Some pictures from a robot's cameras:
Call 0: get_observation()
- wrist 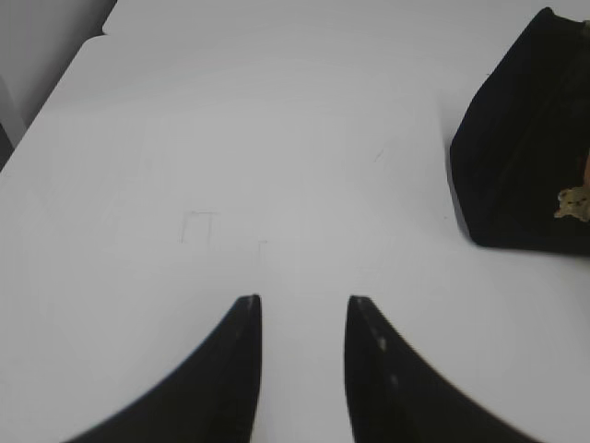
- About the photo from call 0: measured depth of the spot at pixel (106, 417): 0.246 m
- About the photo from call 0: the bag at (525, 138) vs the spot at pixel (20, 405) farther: the bag at (525, 138)
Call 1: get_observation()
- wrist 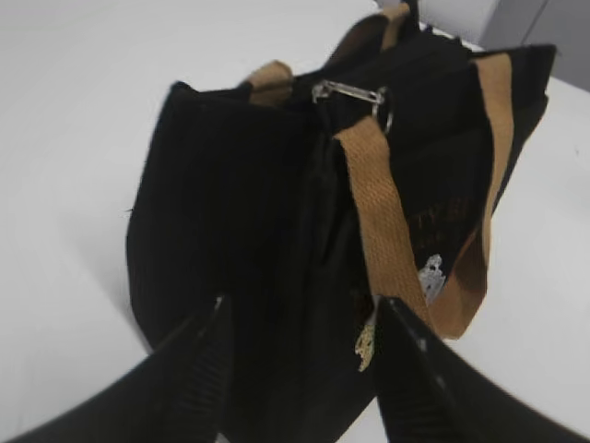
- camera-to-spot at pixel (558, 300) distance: 0.298 m
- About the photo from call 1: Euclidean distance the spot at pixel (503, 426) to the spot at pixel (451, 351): 0.025 m
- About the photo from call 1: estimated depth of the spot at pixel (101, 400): 0.072 m
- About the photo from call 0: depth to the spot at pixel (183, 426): 0.064 m
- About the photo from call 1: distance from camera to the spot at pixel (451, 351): 0.091 m
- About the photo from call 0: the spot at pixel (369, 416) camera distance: 0.089 m
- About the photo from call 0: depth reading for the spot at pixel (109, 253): 0.319 m
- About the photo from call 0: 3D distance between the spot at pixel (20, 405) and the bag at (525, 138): 0.339 m
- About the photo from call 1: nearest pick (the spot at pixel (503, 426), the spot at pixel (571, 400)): the spot at pixel (503, 426)
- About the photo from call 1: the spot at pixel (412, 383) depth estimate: 0.087 m
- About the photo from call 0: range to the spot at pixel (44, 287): 0.298 m
